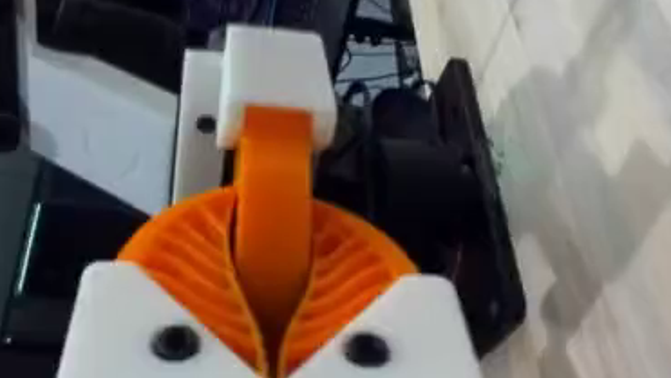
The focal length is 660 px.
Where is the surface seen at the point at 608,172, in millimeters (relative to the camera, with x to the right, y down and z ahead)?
(122, -8, 317)

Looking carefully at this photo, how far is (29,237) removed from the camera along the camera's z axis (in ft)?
9.34

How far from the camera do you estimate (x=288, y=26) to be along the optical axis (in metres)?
1.12

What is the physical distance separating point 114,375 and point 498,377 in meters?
0.31

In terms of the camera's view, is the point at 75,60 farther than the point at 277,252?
Yes

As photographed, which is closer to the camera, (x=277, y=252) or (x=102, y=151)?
(x=277, y=252)

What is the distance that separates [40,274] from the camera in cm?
283.5

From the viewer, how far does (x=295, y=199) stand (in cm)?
16.9

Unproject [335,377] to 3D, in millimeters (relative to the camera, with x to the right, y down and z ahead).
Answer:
(0, 36, 128)

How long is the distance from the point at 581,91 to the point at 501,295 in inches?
4.62

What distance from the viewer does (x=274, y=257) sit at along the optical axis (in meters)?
0.17

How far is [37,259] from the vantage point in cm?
285.5

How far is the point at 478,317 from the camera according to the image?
39.9cm

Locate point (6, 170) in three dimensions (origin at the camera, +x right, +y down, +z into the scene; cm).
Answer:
(-155.0, -8.3, 296.4)

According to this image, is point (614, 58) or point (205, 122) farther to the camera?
point (614, 58)

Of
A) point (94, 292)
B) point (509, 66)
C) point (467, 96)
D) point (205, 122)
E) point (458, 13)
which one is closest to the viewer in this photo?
point (94, 292)

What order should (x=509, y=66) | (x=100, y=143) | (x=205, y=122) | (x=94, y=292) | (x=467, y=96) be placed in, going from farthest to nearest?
1. (x=467, y=96)
2. (x=509, y=66)
3. (x=100, y=143)
4. (x=205, y=122)
5. (x=94, y=292)

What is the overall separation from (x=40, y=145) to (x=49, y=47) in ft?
0.16

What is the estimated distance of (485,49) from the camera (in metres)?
0.45

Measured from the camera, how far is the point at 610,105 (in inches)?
12.59

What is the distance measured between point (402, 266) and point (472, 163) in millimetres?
274

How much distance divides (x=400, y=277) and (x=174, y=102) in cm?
16.0

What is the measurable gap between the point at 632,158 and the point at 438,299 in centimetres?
18.6
